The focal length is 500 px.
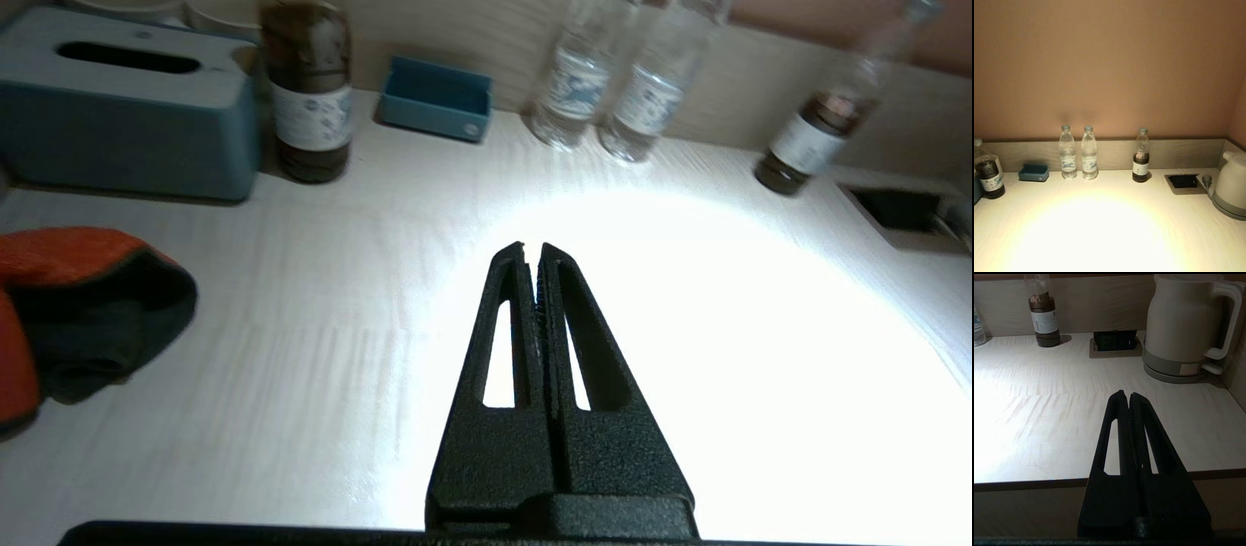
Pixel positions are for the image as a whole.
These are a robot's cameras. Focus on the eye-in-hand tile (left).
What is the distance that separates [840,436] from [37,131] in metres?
0.62

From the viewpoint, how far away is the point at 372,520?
0.28 meters

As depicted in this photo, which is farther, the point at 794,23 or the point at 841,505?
the point at 794,23

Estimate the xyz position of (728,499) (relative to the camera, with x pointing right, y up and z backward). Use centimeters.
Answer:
(16.3, -14.8, -33.3)

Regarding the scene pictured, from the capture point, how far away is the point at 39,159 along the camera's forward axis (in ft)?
1.12

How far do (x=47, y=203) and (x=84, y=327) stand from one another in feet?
0.48

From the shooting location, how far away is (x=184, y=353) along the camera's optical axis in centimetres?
31.1

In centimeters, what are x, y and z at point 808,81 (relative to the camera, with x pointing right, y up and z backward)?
(39.3, 24.6, -60.2)

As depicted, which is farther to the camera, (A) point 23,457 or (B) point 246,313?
(B) point 246,313

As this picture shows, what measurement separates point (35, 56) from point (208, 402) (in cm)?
25.6

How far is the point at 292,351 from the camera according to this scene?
32.8 centimetres

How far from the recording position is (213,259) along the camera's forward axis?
0.36 meters

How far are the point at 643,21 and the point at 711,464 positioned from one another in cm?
43.7

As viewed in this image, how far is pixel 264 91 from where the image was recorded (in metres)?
0.40

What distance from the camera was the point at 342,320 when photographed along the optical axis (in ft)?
1.16

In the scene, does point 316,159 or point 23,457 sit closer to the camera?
point 23,457

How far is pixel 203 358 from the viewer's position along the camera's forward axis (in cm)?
31.2
